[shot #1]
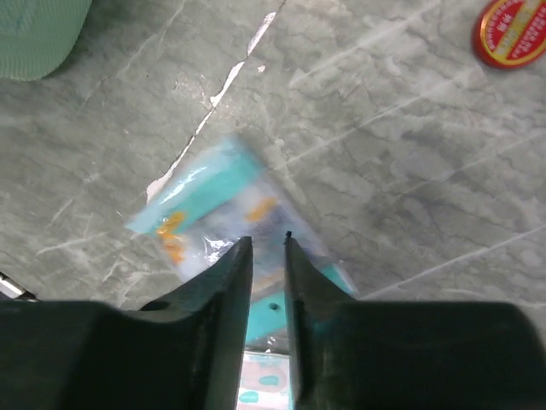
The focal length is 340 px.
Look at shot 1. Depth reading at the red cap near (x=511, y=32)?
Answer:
11.5cm
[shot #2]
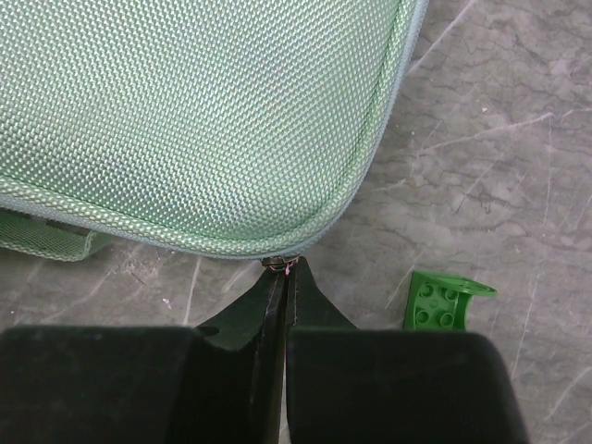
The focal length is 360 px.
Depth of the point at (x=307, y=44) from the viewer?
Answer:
10.6cm
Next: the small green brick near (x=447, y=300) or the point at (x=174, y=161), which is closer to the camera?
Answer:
the point at (x=174, y=161)
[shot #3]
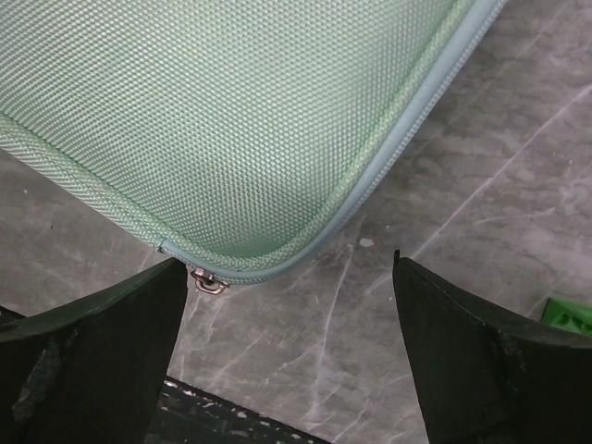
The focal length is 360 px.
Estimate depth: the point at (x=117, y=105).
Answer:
11.4cm
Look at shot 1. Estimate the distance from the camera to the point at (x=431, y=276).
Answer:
15.9cm
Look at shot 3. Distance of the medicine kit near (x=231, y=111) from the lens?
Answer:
11.2cm
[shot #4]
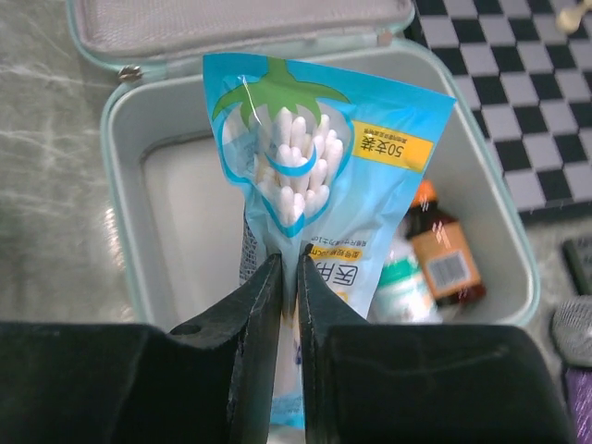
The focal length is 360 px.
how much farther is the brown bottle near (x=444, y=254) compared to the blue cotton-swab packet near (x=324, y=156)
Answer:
13.6cm
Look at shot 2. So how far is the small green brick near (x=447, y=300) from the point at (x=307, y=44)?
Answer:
16.6cm
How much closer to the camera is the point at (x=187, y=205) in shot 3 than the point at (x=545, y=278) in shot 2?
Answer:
11.1cm
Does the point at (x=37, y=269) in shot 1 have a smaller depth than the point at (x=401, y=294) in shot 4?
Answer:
yes
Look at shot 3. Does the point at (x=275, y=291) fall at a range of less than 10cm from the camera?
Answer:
no
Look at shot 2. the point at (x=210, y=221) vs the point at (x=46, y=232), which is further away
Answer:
the point at (x=46, y=232)
